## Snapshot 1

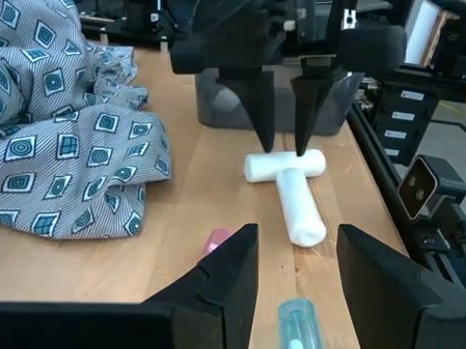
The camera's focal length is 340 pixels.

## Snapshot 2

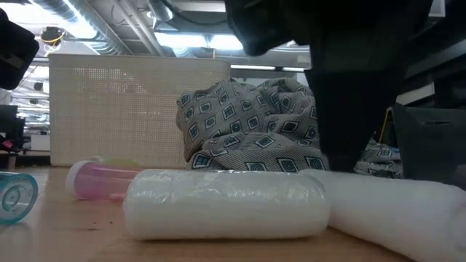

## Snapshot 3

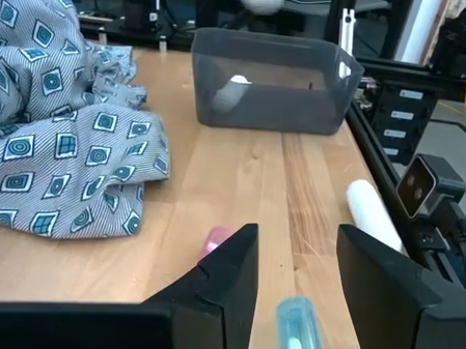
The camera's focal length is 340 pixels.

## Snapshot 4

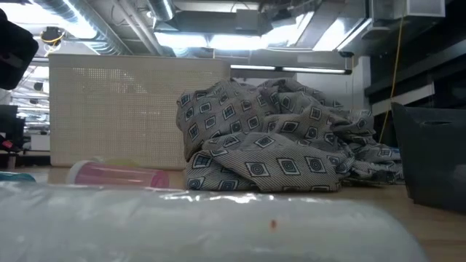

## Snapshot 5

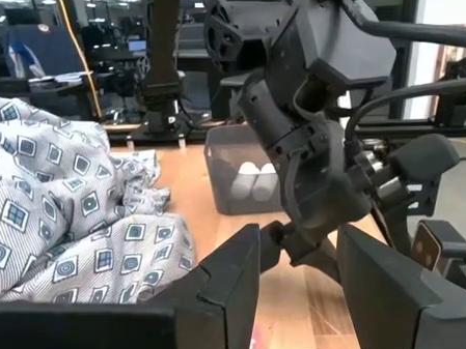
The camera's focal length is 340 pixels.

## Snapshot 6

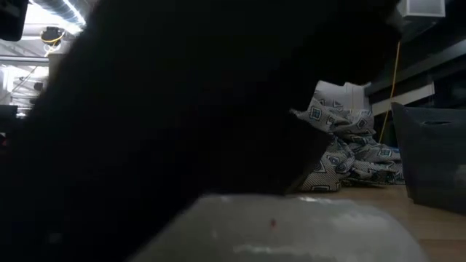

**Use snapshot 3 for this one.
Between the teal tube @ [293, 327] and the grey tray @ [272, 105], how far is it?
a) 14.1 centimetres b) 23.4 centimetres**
b

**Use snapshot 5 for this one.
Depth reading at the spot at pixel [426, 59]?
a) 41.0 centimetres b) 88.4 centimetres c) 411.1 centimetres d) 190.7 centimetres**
d

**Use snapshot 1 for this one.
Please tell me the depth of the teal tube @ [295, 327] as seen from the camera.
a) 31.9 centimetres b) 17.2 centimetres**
b

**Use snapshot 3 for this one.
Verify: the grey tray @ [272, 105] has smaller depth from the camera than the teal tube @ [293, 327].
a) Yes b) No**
b

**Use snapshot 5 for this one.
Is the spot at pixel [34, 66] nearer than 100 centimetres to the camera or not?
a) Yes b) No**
b

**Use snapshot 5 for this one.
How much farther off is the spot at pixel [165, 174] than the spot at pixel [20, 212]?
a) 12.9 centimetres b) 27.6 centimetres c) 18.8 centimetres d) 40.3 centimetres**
b

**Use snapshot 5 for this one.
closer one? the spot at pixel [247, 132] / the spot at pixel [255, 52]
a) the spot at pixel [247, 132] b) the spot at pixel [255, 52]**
b

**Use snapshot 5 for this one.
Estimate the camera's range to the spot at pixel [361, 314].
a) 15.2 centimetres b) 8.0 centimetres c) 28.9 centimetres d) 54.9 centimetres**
b

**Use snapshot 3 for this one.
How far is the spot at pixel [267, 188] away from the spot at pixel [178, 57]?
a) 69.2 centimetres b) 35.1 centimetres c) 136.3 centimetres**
b

